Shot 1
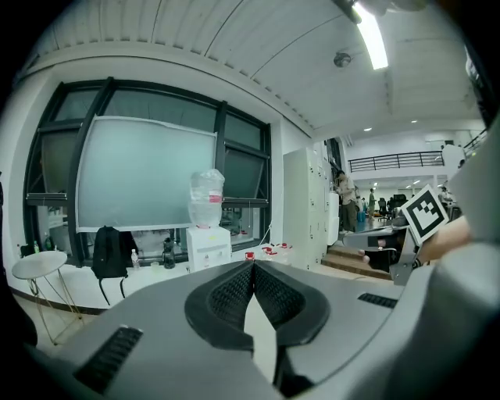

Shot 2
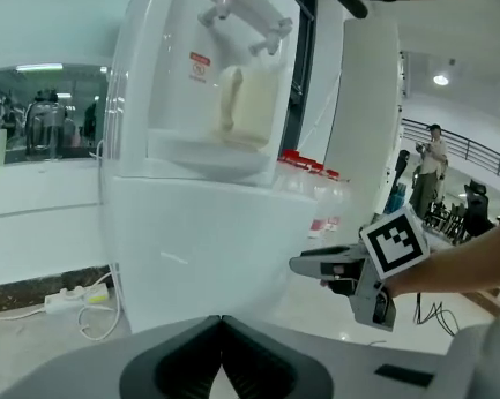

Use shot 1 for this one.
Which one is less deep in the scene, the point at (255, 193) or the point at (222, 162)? the point at (222, 162)
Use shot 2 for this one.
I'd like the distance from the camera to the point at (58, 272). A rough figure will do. approximately 0.3 m
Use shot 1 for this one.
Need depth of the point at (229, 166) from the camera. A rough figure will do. approximately 1.6 m
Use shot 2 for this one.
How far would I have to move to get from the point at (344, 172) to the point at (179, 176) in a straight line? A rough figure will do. approximately 1.2 m
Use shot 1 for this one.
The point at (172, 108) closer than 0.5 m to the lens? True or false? false
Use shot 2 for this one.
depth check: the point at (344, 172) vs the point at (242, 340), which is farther the point at (344, 172)
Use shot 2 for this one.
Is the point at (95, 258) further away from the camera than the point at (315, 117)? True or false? false
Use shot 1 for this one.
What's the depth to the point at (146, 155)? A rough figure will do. approximately 1.0 m
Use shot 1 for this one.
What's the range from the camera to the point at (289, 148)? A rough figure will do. approximately 1.9 m
